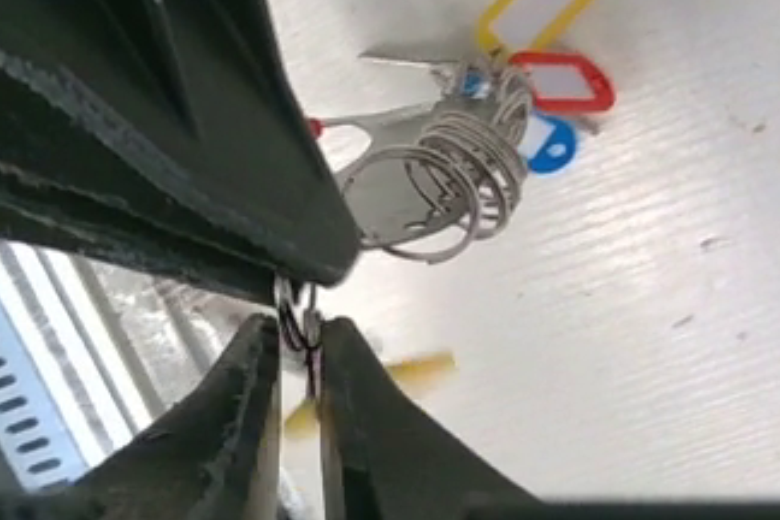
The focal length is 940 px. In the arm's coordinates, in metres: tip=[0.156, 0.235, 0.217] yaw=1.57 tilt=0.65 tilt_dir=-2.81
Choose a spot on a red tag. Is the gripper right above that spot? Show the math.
Red tag: at (571, 83)
Going straight down, the gripper lands at: (441, 126)
Gap right in the image ~ 0.044 m
Gap up in the image ~ 0.017 m
Image right, in the arm's axes = (cos(yaw), sin(yaw)) = (cos(1.57), sin(1.57)) = (0.001, 1.000)
Image up, in the arm's axes = (-sin(yaw), cos(yaw)) = (-1.000, 0.001)
Move = gap right * image right + gap up * image up = 0.044 * (0.001, 1.000) + 0.017 * (-1.000, 0.001) = (-0.017, 0.044) m
New position = tip + move = (0.156, 0.235) + (-0.017, 0.044) = (0.139, 0.279) m
Distance to move = sqrt((-0.017)**2 + 0.044**2) = 0.047 m
Lined up (within 0.02 m)? 0.047 >= 0.02, so no
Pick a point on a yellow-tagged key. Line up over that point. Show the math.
Yellow-tagged key: at (528, 18)
Going straight down, the gripper lands at: (441, 126)
Gap right in the image ~ 0.028 m
Gap up in the image ~ 0.038 m
Image right, in the arm's axes = (cos(yaw), sin(yaw)) = (cos(1.57), sin(1.57)) = (0.001, 1.000)
Image up, in the arm's axes = (-sin(yaw), cos(yaw)) = (-1.000, 0.001)
Move = gap right * image right + gap up * image up = 0.028 * (0.001, 1.000) + 0.038 * (-1.000, 0.001) = (-0.038, 0.028) m
New position = tip + move = (0.156, 0.235) + (-0.038, 0.028) = (0.118, 0.263) m
Distance to move = sqrt((-0.038)**2 + 0.028**2) = 0.047 m
Already lined up (within 0.02 m)? 0.047 >= 0.02, so no
